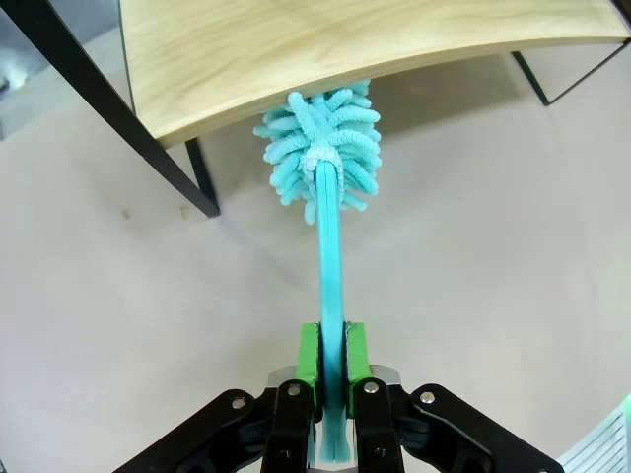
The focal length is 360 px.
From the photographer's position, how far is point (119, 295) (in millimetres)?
293

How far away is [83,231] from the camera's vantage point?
11.72 inches

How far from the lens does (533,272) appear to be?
1.067 ft

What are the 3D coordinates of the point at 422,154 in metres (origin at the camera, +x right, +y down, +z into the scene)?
(0.098, -0.087, 0.332)

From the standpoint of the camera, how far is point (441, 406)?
0.307 ft

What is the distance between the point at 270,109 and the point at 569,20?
23.8 centimetres

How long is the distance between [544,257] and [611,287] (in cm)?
12.3

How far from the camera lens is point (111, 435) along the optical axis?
27.3cm

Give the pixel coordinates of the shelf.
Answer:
(296, 59)

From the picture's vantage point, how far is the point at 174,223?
0.31m

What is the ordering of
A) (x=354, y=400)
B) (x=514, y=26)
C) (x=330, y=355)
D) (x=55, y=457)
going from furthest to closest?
(x=55, y=457) → (x=514, y=26) → (x=330, y=355) → (x=354, y=400)

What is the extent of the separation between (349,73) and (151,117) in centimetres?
10.0

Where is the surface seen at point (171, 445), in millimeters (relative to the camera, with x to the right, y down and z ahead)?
(-41, 55, 81)

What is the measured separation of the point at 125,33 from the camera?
15.8cm

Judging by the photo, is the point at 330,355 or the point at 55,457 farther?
the point at 55,457

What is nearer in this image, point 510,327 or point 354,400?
point 354,400

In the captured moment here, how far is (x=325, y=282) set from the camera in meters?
0.14

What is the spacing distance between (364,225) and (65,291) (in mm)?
299
